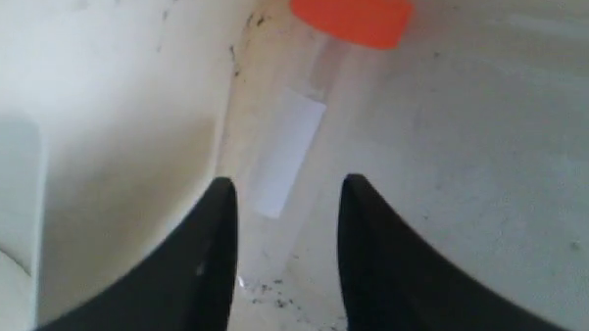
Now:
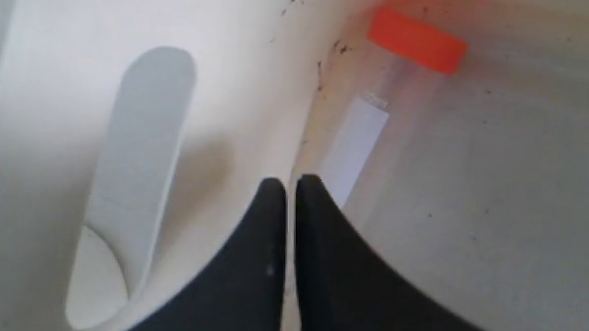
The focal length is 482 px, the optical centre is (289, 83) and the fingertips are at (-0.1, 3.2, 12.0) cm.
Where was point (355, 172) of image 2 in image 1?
[291, 174]
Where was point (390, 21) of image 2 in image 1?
out of view
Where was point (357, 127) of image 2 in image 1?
[289, 121]
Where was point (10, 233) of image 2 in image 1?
out of view
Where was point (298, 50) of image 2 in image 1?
[202, 44]
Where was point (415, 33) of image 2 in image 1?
[348, 4]
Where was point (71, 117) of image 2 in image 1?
out of view
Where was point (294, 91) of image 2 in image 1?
[205, 90]
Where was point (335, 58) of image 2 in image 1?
[251, 33]
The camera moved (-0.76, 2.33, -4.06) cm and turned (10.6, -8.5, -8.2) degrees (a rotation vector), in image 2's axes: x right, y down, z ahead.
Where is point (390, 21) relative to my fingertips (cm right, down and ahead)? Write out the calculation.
Match in image 1: out of view, so can't triangulate
Estimated depth ≈ 17.9 cm
Right of the camera = (x − centre x) × depth / focal length = (390 − 289) × 17.9 / 482 = 3.8 cm
Down from the camera = (y − centre y) × depth / focal length = (21 − 83) × 17.9 / 482 = -2.3 cm
From the fingertips = (right, down, depth) − fingertips = (3.8, -2.3, 17.9) − (-0.1, 3.2, 12.0) = (3.9, -5.5, 5.9) cm
If I closed now, would that point be between the fingertips? no
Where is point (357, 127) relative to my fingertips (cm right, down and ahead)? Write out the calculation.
Match in image 1: (289, 121)
Lens distortion: small
Without the rotation = (289, 121) rotated by (-10.6, 8.5, 8.2) degrees = (350, 219)
Parallax in y = 219 − 127 = 92 px
Pixels from centre = 219 − 83 = 136 px
Depth = (focal length × move down − pixels from centre × move ahead) / parallax = (482 × 2.33 − 136 × (-4.06)) / 92 = (1123.06 − (-552.16)) / 92 = 1675.22 / 92 = 18.2 cm
Right of the camera = (x − centre x) × depth / focal length = (357 − 289) × 18.2 / 482 = 2.6 cm
Down from the camera = (y − centre y) × depth / focal length = (127 − 83) × 18.2 / 482 = 1.7 cm
From the fingertips = (right, down, depth) − fingertips = (2.6, 1.7, 18.2) − (-0.1, 3.2, 12.0) = (2.7, -1.5, 6.2) cm
If I closed now, would that point be between the fingertips? no
